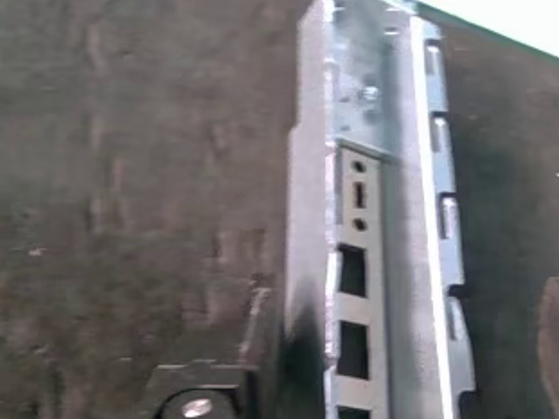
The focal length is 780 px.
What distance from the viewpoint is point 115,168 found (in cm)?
17.7

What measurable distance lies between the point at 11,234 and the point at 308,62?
3.51 inches

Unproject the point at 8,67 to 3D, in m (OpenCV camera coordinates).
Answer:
(-0.057, -0.030, 0.179)

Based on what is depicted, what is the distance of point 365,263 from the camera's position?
6.92 inches

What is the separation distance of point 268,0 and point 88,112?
7.1cm

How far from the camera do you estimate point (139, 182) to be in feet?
0.582

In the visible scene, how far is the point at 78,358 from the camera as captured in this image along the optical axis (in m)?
0.150

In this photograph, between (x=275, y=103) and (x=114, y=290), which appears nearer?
(x=114, y=290)

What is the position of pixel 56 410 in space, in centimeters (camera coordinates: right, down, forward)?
(-4.0, 3.7, 14.4)

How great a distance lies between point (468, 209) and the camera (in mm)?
219

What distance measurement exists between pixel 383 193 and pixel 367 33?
0.049 metres

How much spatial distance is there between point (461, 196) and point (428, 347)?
0.229ft

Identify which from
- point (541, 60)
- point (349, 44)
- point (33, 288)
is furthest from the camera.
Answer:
point (541, 60)

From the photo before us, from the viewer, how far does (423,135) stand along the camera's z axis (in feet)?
0.641

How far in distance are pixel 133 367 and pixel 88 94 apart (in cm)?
6.5

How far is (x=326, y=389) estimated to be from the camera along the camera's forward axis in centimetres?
15.1

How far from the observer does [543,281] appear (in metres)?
0.217

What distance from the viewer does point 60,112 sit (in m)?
0.178

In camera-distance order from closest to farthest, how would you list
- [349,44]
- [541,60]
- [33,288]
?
1. [33,288]
2. [349,44]
3. [541,60]

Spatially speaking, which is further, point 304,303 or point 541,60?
point 541,60

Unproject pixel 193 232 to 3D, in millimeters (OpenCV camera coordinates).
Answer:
(-18, 6, 177)

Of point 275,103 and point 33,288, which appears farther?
point 275,103

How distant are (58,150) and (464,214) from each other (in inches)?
4.28
